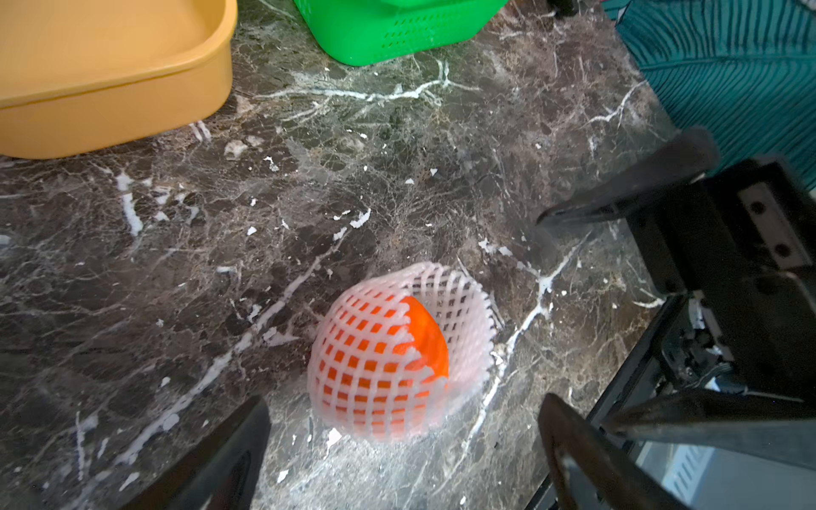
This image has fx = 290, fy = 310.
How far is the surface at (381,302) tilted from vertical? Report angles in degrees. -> 45
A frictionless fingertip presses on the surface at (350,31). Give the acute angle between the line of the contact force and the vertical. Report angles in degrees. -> 74
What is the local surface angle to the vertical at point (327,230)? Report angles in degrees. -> 90
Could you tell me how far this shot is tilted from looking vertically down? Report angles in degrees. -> 26
